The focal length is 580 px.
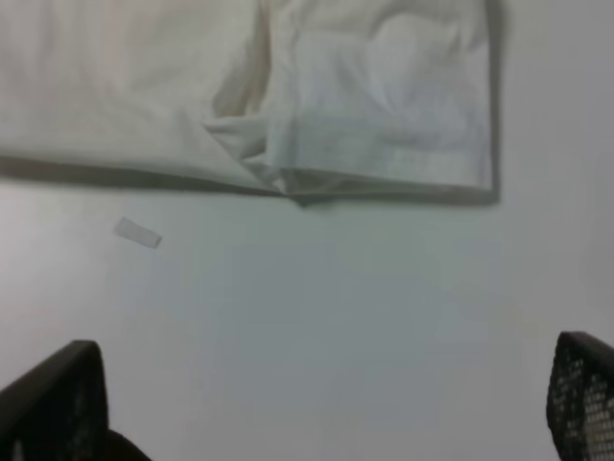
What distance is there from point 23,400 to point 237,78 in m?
0.310

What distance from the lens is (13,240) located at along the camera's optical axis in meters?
0.381

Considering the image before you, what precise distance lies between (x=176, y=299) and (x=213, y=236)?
47mm

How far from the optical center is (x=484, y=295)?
38.1 centimetres

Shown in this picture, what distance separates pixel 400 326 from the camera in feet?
1.230

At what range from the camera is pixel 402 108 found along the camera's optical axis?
1.223 feet

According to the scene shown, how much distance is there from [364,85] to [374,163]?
0.165 ft

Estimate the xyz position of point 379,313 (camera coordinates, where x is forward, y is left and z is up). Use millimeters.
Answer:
(376, -45, -53)

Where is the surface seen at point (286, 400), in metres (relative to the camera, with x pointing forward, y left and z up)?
(0.363, 0.014, -0.105)

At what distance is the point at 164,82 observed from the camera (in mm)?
402

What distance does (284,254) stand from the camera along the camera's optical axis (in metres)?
0.383

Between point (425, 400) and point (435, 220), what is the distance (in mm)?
116

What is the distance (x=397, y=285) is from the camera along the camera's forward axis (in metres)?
0.381

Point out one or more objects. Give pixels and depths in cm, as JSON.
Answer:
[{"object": "rumpled white short sleeve", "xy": [287, 86], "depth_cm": 36.1}]

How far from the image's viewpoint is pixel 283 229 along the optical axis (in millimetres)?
387
